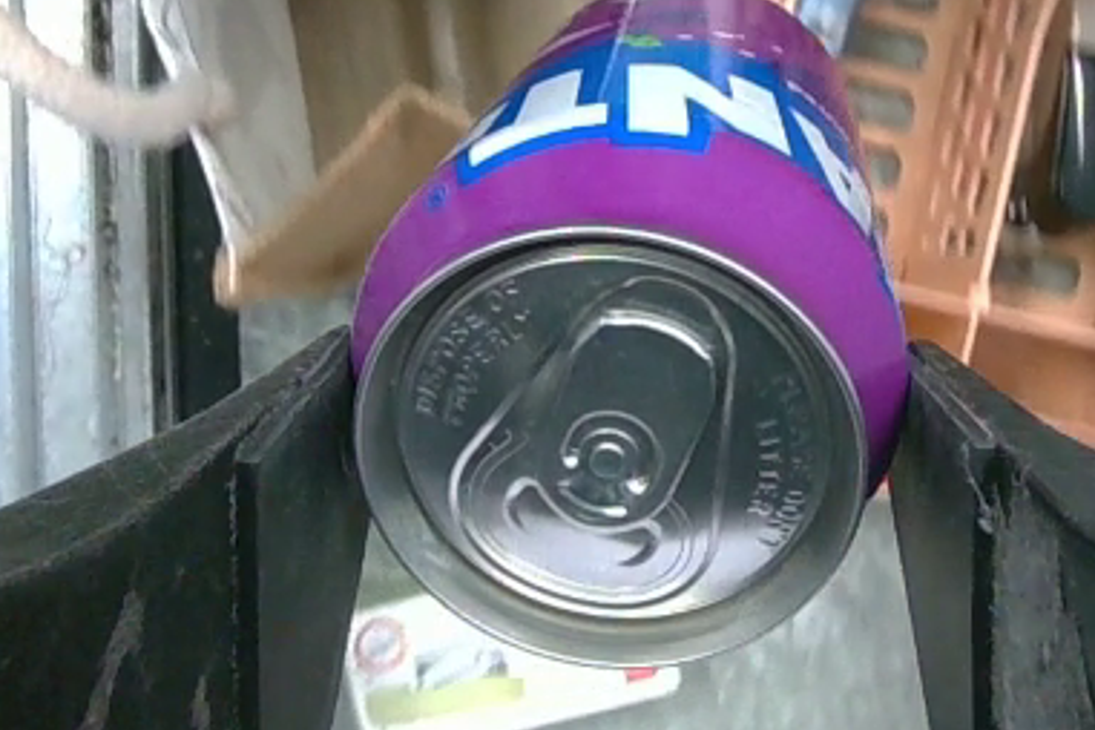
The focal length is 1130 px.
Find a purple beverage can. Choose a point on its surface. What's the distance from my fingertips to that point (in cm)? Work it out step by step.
Where the fingertips would meet: at (662, 349), depth ~ 14.9 cm
Purple beverage can: at (627, 337), depth ~ 11.4 cm
Ahead = object depth - fingertip depth = 11.4 - 14.9 = -3.5 cm
Right of the fingertips ~ -0.3 cm
Down from the fingertips ~ -0.5 cm
Straight-line distance = sqrt(ahead**2 + right**2 + down**2) = sqrt((-3.5)**2 + (-0.3)**2 + (-0.5)**2) = 3.5 cm
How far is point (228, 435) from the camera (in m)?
0.102
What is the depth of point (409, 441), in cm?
12.0
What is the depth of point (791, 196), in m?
0.122
